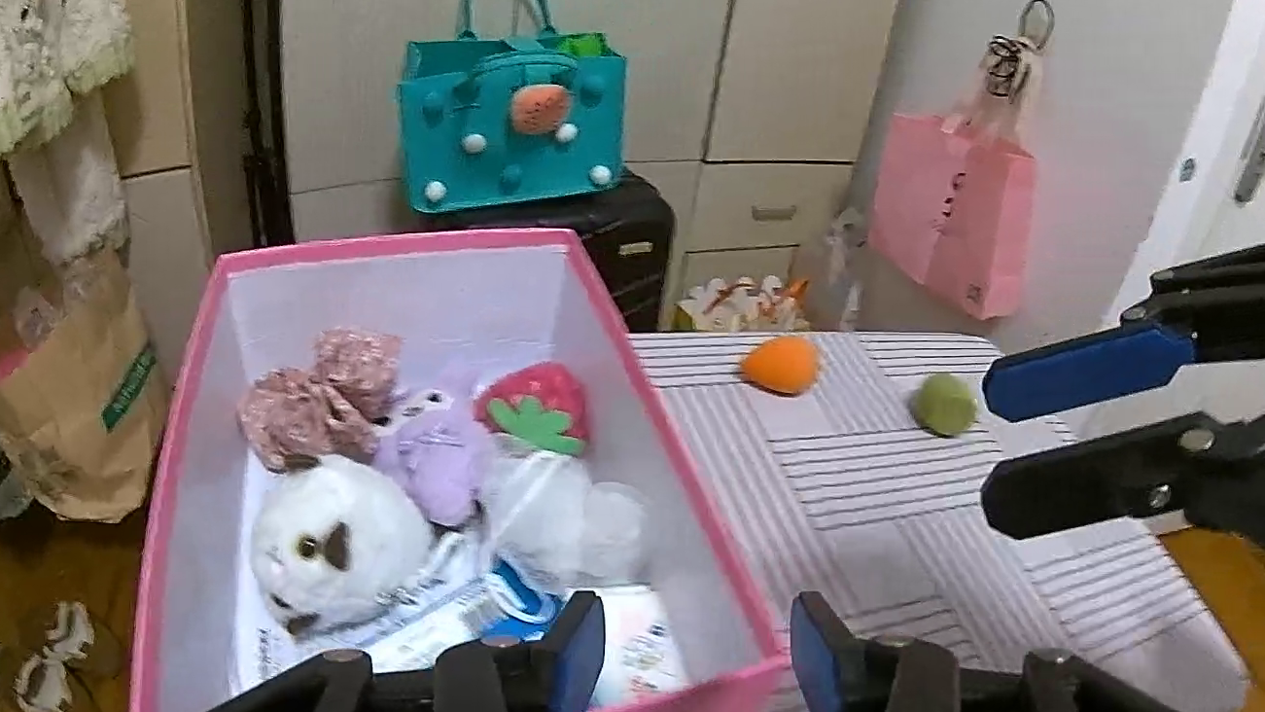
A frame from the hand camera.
Any idea which is longer in real life, the orange soft toy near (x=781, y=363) or the pink paper bag near (x=954, y=183)?
The pink paper bag
From the camera's viewpoint, does the pink paper bag near (x=954, y=183) sit closer or farther than the orange soft toy?
Farther
If the pink box near (x=500, y=302) stays put, which way does the orange soft toy go to reach it, right or left?
Left
With respect to the pink paper bag near (x=954, y=183), is the pink box near (x=500, y=302) on the right or the left as seen in the photo?
Left
